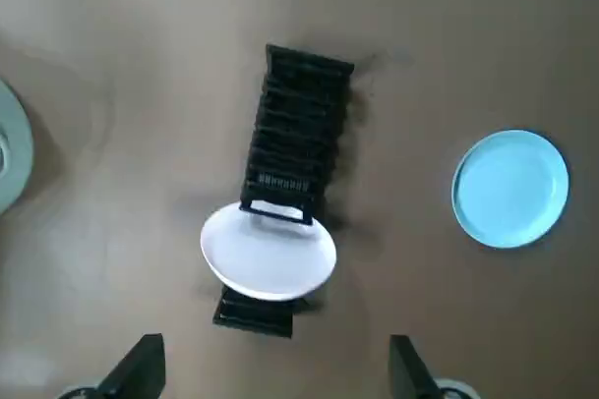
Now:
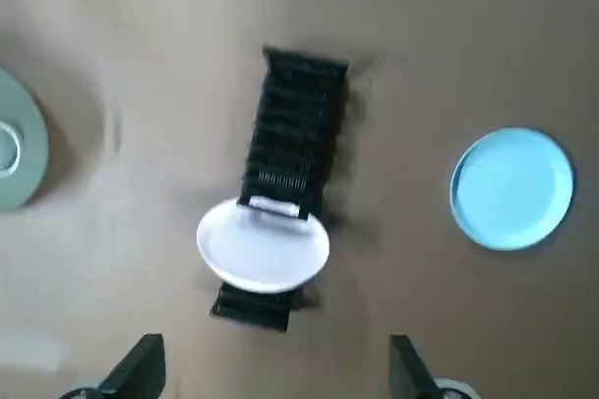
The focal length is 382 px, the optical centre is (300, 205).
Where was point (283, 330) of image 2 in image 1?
[288, 336]
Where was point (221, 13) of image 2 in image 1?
[218, 9]
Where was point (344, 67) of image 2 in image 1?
[350, 66]
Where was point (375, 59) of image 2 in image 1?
[377, 59]
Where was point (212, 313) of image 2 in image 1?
[214, 320]
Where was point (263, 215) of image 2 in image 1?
[264, 219]
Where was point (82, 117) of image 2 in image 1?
[70, 118]
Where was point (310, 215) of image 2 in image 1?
[313, 219]
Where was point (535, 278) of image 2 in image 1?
[532, 276]
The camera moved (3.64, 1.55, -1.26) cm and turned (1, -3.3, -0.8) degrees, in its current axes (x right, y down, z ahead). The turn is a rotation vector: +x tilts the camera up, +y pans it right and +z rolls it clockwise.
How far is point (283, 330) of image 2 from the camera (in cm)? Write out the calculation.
Match in image 1: (288, 336)
Lens distortion: small
Without the rotation = (288, 336) rotated by (-1, 3.3, 0.8) degrees = (308, 343)
Disparity in x = 308 - 283 = 25 px
Pixels from centre = 308 - 300 = 8 px
Depth = (focal length * move right - pixels from centre * move ahead) / disparity = (382 * 3.64 - 8 * (-1.26)) / 25 = (1390.48 - (-10.08)) / 25 = 1400.56 / 25 = 56.0 cm
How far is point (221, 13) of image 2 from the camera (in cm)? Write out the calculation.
Match in image 1: (218, 9)
Lens distortion: small
Without the rotation = (218, 9) rotated by (-1, 3.3, 0.8) degrees = (244, 18)
Disparity in x = 244 - 221 = 23 px
Pixels from centre = 244 - 300 = -56 px
Depth = (focal length * move right - pixels from centre * move ahead) / disparity = (382 * 3.64 - (-56) * (-1.26)) / 23 = (1390.48 - 70.56) / 23 = 1319.92 / 23 = 57.4 cm
